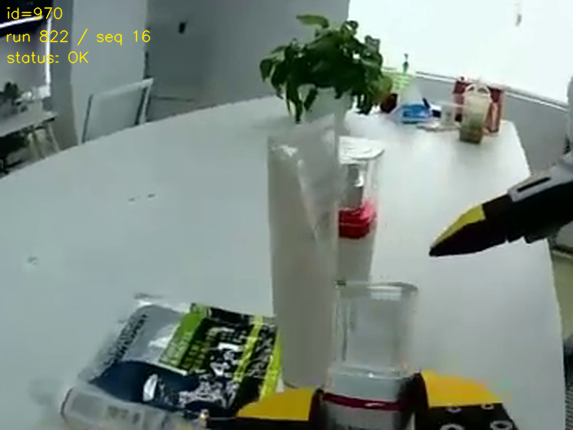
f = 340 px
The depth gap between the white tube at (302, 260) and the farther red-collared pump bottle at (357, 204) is 5 cm.
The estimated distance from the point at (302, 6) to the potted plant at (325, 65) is 190 cm.
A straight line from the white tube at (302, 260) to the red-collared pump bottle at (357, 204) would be 6 cm long.
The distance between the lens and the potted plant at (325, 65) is 82 cm.
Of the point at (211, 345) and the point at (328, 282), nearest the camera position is the point at (328, 282).
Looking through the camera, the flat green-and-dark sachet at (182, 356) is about 25 cm away.
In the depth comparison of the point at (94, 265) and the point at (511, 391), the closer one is the point at (511, 391).
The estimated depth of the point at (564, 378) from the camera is 19 cm.
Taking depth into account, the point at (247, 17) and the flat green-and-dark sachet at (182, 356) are 291 cm apart.
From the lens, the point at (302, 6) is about 227 cm away.
